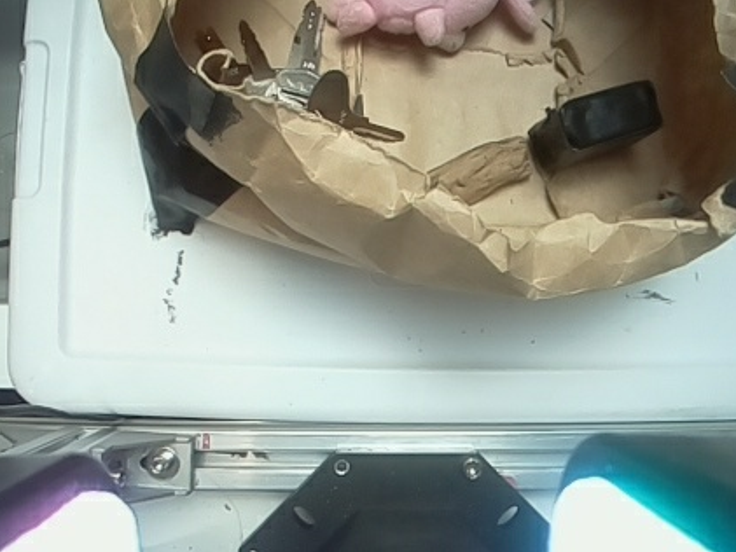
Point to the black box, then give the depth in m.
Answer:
(598, 124), 0.251 m

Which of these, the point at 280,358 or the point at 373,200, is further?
the point at 280,358

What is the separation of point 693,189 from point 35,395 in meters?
0.328

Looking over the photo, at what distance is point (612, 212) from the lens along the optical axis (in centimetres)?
29.1

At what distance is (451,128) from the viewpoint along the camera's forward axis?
292 mm

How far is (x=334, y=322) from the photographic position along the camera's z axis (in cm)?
27.8

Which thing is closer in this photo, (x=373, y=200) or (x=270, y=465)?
(x=373, y=200)

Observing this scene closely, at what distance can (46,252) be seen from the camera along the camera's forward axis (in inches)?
10.69

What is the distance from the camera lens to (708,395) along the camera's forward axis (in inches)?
11.21

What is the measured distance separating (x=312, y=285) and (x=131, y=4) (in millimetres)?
145

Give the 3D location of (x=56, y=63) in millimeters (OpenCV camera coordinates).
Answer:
(-159, -109, 280)

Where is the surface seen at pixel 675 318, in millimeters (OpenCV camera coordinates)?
(151, 21, 287)

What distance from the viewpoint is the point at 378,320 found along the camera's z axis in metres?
0.279

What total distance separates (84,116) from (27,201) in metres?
0.052

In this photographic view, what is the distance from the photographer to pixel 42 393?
0.267 meters

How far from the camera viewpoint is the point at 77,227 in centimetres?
27.5

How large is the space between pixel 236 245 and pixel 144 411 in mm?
92
